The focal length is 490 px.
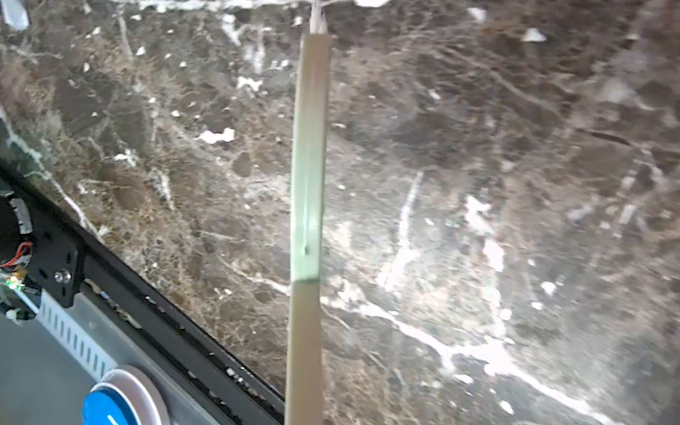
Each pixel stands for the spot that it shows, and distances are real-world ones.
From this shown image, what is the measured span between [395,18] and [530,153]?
95 mm

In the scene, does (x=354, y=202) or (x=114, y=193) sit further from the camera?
(x=114, y=193)

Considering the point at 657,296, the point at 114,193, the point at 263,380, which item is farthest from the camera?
the point at 114,193

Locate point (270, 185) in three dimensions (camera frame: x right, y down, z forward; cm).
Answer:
(-4.8, -1.6, 31.9)

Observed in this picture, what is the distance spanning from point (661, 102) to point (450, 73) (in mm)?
90

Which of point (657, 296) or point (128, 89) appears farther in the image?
point (128, 89)

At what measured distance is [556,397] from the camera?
25.4cm

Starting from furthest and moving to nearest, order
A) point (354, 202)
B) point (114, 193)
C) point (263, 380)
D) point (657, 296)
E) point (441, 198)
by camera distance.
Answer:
point (114, 193)
point (263, 380)
point (354, 202)
point (441, 198)
point (657, 296)

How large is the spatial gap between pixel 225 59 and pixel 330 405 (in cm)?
22.7

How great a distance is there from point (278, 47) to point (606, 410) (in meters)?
0.253

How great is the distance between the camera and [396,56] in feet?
0.872

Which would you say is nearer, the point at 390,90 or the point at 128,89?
the point at 390,90

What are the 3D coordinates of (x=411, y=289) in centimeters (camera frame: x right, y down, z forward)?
(3.9, 4.2, 28.2)

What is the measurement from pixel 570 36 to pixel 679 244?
0.314 feet

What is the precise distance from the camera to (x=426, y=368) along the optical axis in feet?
0.935

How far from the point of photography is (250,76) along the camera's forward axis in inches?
12.30

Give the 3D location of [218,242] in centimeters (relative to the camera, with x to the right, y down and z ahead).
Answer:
(-9.0, 2.1, 34.9)

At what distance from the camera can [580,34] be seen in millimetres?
225

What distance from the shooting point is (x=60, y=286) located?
1.443 ft

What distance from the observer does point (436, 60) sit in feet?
0.841

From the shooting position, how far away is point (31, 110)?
1.436ft

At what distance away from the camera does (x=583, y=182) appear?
0.234m

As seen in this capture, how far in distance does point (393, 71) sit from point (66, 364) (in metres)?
0.428
